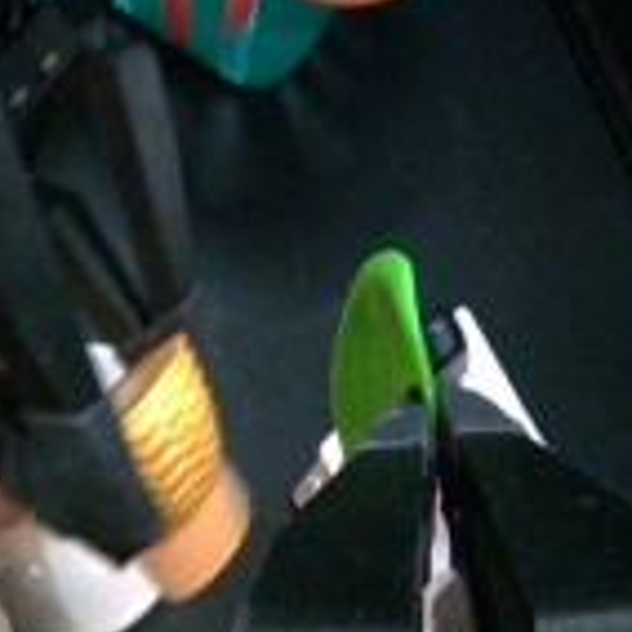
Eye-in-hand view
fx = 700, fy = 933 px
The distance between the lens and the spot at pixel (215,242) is 37.6 centimeters.
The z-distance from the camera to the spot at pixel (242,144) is 40.0 centimeters.
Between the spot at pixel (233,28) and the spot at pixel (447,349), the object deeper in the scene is the spot at pixel (233,28).
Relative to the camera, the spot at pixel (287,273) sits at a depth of 38.2 centimeters.
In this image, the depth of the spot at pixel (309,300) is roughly 38.1 centimeters.
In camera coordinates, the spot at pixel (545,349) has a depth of 41.7 centimeters.
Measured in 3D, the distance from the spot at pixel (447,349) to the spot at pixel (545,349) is 24.7 centimeters.
